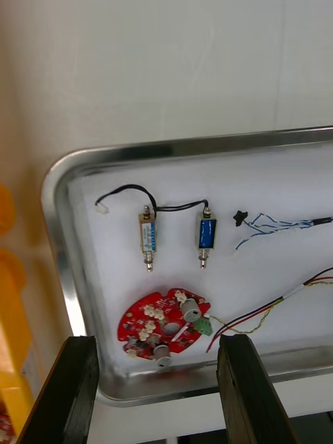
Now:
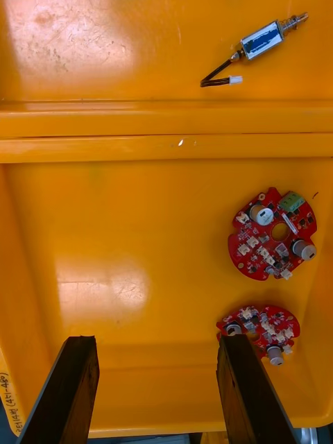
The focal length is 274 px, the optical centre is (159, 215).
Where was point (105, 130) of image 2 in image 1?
out of view
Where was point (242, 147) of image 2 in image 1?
out of view
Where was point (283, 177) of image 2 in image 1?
out of view
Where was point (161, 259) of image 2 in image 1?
out of view
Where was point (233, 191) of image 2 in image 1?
out of view
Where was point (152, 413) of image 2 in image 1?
out of view
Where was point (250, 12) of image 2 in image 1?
out of view
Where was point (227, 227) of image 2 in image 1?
out of view
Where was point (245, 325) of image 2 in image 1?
out of view
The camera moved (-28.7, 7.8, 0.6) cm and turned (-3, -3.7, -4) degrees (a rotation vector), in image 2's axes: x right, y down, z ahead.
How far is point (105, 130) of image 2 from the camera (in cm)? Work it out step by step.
In image 1: out of view, so can't triangulate
Depth by eye ≈ 16.7 cm
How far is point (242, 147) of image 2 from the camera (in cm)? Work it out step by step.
In image 1: out of view, so can't triangulate
Depth by eye ≈ 17.3 cm
